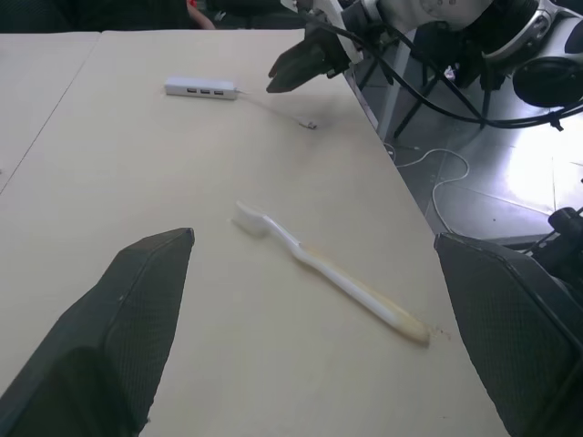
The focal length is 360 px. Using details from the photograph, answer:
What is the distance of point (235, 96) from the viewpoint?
1.591 ft

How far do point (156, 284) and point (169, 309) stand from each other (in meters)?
0.01

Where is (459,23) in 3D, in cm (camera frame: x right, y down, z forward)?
(15.7, -18.3, 33.0)

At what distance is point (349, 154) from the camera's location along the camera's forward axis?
40.2cm

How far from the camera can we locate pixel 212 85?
49.2 centimetres

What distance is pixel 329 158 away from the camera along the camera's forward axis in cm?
39.5

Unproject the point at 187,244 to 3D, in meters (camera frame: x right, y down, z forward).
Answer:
(-0.028, 0.007, 0.098)

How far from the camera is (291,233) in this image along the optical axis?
0.31 meters

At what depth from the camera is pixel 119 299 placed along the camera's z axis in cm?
6.2

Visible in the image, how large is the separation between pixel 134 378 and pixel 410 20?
1.277 ft

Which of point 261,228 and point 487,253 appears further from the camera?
point 261,228

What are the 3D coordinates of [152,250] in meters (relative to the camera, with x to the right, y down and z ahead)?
(-0.029, 0.007, 0.077)

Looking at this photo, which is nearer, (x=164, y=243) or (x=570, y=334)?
(x=570, y=334)

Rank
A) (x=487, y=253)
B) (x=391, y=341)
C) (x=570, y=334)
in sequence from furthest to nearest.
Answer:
(x=391, y=341) → (x=487, y=253) → (x=570, y=334)

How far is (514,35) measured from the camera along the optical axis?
32.1cm

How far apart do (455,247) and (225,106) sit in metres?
0.43

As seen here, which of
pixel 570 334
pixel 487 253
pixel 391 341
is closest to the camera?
pixel 570 334

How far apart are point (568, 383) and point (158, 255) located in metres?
0.08

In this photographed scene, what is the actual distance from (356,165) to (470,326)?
0.32m

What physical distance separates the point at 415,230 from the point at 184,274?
0.26 metres

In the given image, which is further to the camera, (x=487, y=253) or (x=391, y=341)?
(x=391, y=341)

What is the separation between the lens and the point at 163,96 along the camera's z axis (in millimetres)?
495

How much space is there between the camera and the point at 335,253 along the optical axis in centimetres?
29.5
